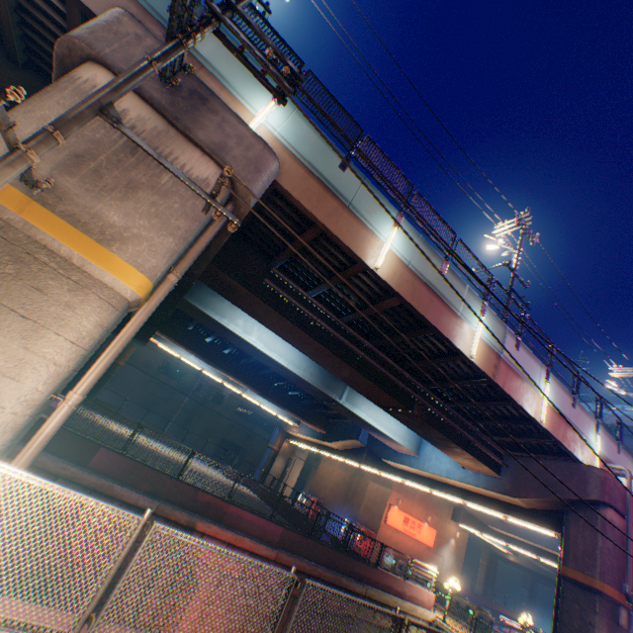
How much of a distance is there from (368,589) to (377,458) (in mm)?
9539

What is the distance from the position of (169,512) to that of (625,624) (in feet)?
59.9

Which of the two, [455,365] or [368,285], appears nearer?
[368,285]

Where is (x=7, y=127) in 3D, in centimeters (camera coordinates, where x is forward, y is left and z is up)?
(330, 322, 197)

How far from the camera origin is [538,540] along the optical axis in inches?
979

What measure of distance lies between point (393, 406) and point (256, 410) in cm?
3779

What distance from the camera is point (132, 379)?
134ft

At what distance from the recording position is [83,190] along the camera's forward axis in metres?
5.32

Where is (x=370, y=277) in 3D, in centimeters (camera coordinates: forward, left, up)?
(1053, -179, 130)

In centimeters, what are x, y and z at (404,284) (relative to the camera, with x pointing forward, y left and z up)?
(1018, -282, 103)

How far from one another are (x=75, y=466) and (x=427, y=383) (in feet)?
46.8

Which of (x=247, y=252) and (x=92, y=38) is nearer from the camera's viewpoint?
(x=92, y=38)

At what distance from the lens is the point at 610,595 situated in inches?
481

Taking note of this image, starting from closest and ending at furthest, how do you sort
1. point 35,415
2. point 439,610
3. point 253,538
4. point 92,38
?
point 35,415
point 92,38
point 253,538
point 439,610

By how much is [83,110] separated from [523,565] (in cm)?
7119

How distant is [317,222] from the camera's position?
29.1ft

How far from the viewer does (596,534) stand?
1299 cm

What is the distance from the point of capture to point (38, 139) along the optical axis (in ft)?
12.0

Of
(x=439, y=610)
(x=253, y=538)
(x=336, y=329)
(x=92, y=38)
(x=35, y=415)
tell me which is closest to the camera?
(x=35, y=415)

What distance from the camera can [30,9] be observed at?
7.43 meters

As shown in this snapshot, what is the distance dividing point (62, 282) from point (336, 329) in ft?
30.1

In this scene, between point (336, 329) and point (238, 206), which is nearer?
point (238, 206)

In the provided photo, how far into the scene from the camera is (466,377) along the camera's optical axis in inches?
509
